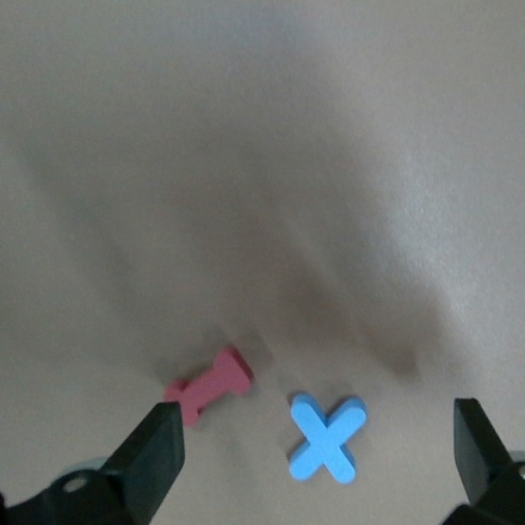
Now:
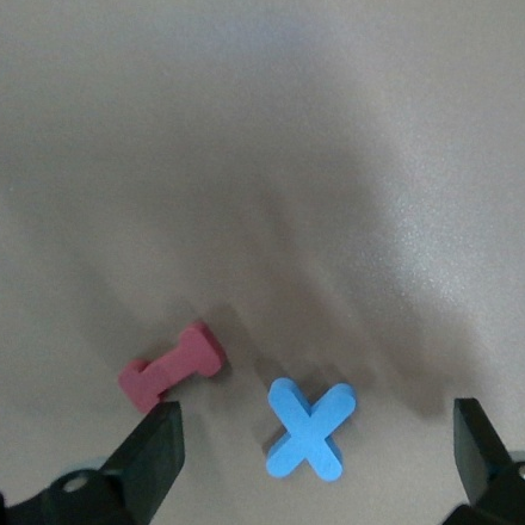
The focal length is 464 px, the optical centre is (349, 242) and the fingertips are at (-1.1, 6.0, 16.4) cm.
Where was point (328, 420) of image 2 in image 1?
[343, 430]
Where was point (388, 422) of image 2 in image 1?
[394, 430]
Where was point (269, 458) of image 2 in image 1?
[291, 464]
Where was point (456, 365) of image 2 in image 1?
[453, 362]
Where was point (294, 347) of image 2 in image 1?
[311, 367]
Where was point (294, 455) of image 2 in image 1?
[313, 460]
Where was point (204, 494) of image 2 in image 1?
[238, 496]
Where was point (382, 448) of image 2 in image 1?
[390, 454]
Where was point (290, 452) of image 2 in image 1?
[310, 458]
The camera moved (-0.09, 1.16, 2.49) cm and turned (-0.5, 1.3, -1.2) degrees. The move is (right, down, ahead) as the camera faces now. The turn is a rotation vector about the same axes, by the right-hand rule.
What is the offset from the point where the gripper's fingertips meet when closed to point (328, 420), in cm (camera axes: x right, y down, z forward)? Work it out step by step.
Same point in image 1: (343, 430)
Lens distortion: small
Corrected for the turn = (343, 430) rotated by (0.5, -1.3, 1.2) degrees = (329, 425)
Disparity in y = 425 - 420 = 5 px, too small to triangulate
Estimated depth ≈ 15.1 cm
Right of the camera = (x - centre x) × depth / focal length = (328 - 349) × 15.1 / 464 = -0.7 cm
Down from the camera = (y - centre y) × depth / focal length = (420 - 242) × 15.1 / 464 = 5.8 cm
Offset = (right, down, depth) - fingertips = (-0.7, 5.8, 15.1) - (-1.1, 6.0, 16.4) = (0.4, -0.2, -1.3) cm
Would closing now pinch that exact spot? yes
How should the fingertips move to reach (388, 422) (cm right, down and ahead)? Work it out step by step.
Same point in image 1: (394, 430)
Lens distortion: small
Corrected for the turn = (394, 430) rotated by (0.5, -1.3, 1.2) degrees = (379, 426)
Disparity in x = 379 - 388 = -9 px, too small to triangulate
Estimated depth ≈ 16.1 cm
Right of the camera = (x - centre x) × depth / focal length = (388 - 349) × 16.1 / 464 = 1.4 cm
Down from the camera = (y - centre y) × depth / focal length = (422 - 242) × 16.1 / 464 = 6.2 cm
Offset = (right, down, depth) - fingertips = (1.4, 6.2, 16.1) - (-1.1, 6.0, 16.4) = (2.5, 0.2, -0.3) cm
Would closing now pinch that exact spot? maybe
